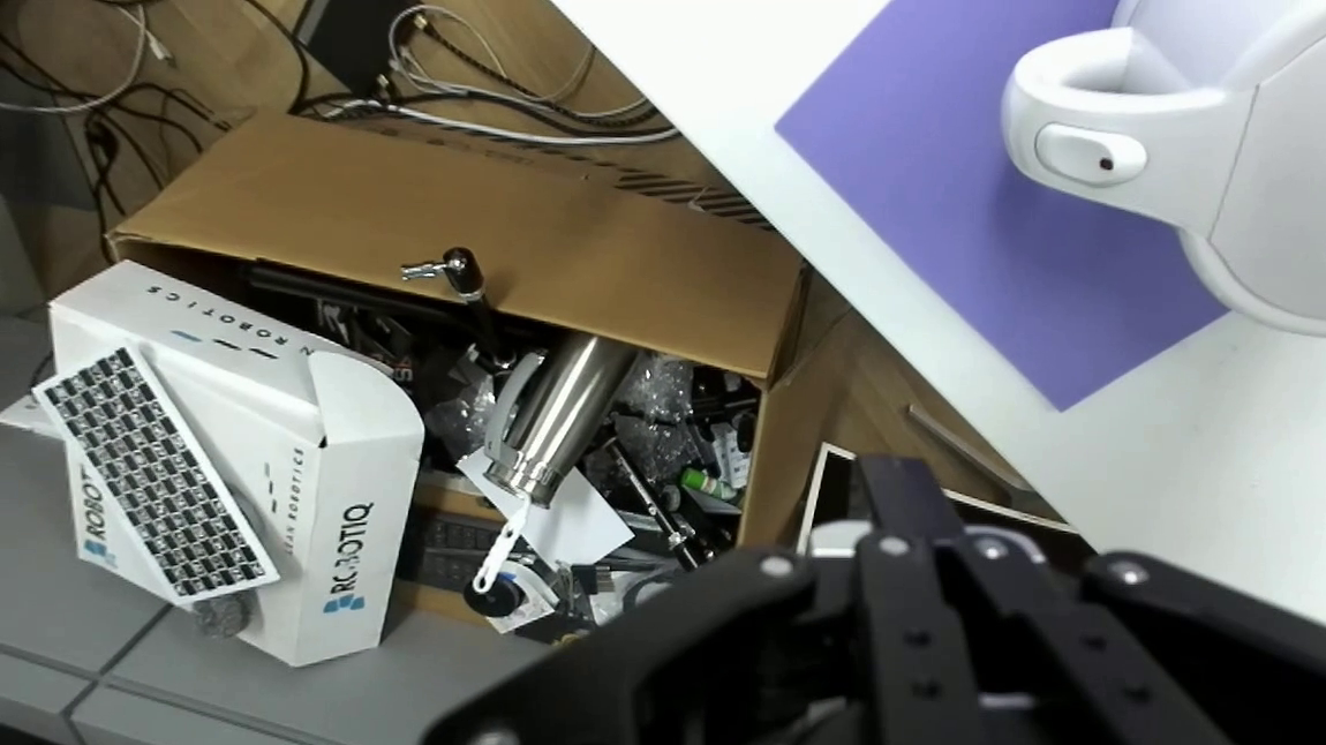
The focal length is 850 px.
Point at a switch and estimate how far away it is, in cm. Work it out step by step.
Position in the image: (1090, 155)
Edges: (1036, 148), (1144, 166)
Apparent size = sqrt((1144 - 1036)**2 + (166 - 148)**2) = 109 px
Actual size ~ 3.7 cm
Distance = focal length * actual size / apparent size = 850 * 3.7 / 109 = 28.9 cm
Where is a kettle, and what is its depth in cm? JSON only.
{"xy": [1303, 208], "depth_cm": 27.4}
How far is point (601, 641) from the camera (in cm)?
10.2
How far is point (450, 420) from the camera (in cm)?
108.3
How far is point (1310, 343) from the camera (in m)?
0.486
